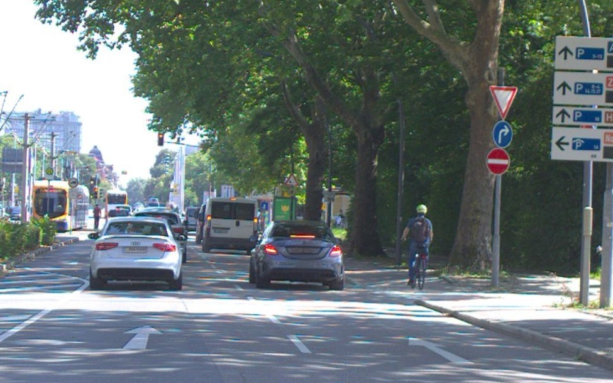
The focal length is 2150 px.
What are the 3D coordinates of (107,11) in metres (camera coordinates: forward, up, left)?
(53.93, 4.48, 4.98)

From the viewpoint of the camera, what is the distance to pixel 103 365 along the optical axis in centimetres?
2262

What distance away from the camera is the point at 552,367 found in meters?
26.1

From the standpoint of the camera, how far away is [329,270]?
4354 cm

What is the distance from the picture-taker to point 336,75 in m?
76.1

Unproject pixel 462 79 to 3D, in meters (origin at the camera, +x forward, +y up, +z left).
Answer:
(59.94, 3.07, -4.30)

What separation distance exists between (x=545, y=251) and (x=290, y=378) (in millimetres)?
41043

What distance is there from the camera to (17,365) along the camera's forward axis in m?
22.4

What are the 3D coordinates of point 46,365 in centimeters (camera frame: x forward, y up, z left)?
(2249, -181, 273)

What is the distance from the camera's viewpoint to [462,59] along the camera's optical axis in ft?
180

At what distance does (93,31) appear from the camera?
54.9m

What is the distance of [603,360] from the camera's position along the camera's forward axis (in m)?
25.7

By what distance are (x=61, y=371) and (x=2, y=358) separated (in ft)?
6.07

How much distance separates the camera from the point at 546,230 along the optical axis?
198 feet
